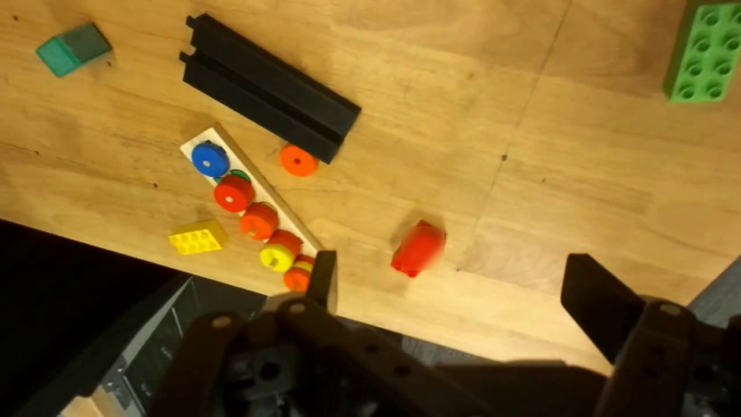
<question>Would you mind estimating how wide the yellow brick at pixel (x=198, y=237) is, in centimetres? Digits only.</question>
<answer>3.9</answer>
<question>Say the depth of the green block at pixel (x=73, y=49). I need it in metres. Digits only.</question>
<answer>0.363</answer>
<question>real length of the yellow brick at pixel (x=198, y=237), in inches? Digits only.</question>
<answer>2.7</answer>
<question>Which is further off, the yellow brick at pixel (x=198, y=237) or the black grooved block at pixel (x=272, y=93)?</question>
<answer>yellow brick</answer>
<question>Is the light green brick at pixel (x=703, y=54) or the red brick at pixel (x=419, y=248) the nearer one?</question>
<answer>light green brick</answer>
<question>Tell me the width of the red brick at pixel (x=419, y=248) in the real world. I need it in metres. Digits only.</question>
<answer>0.039</answer>
